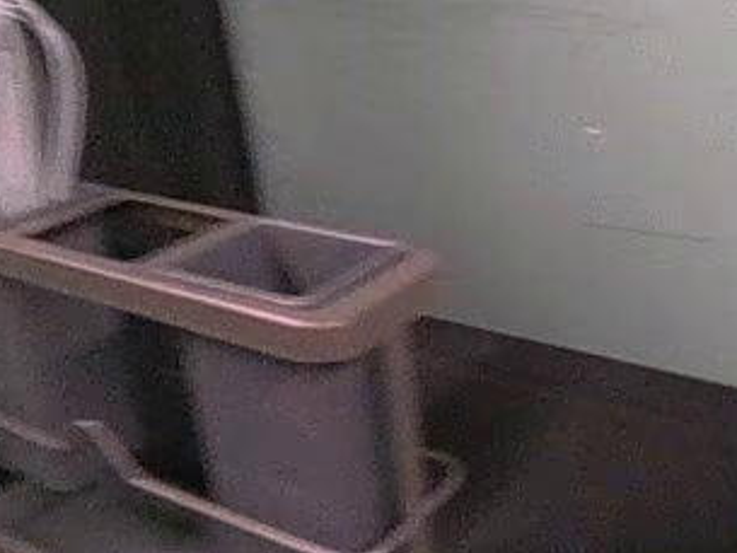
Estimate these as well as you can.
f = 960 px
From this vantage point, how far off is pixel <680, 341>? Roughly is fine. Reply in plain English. 0.86 m from the camera.
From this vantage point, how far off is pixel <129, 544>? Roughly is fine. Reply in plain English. 0.44 m from the camera.
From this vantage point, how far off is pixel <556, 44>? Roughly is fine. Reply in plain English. 0.81 m from the camera.
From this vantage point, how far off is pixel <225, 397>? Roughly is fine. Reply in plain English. 0.31 m from the camera.
